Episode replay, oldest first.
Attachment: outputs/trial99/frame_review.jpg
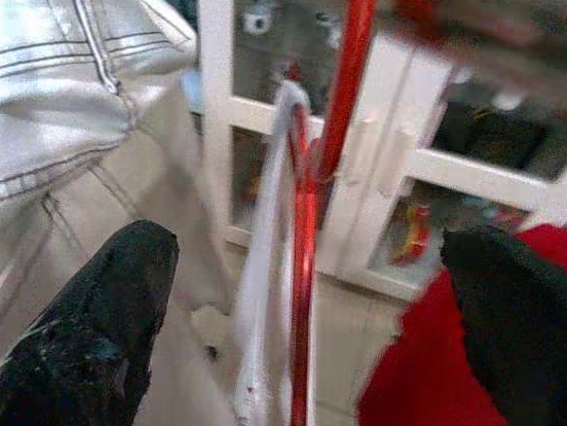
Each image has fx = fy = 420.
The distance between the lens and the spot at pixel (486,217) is 860 mm.
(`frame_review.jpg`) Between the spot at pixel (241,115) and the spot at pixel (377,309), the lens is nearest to the spot at pixel (241,115).
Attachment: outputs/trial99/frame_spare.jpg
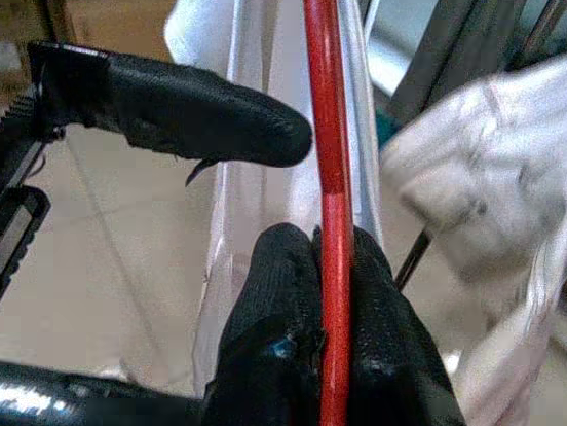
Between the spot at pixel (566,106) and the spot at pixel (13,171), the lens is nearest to the spot at pixel (13,171).
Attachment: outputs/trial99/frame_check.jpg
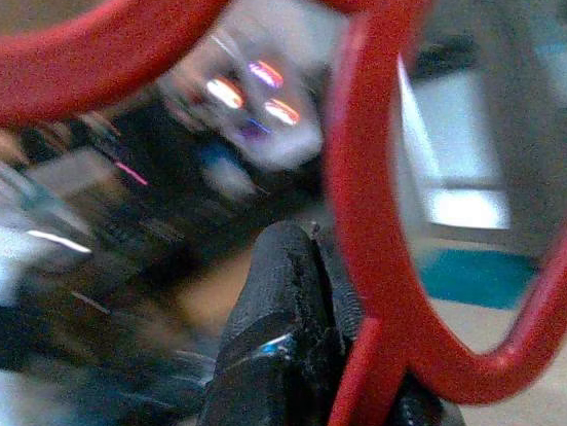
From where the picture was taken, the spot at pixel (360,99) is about 66 mm away.
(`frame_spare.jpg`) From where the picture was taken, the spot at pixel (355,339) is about 62 mm away.
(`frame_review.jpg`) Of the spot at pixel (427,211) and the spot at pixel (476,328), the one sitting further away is the spot at pixel (427,211).
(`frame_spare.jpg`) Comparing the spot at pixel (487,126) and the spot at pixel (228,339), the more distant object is the spot at pixel (487,126).
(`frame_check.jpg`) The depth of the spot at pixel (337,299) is 67 mm.
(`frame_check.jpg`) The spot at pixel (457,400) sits 61 mm from the camera.
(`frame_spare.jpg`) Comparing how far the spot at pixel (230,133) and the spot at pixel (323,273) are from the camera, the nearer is the spot at pixel (323,273).
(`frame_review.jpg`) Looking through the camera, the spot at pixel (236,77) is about 845 mm away.
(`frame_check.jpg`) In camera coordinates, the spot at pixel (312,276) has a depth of 70 mm.
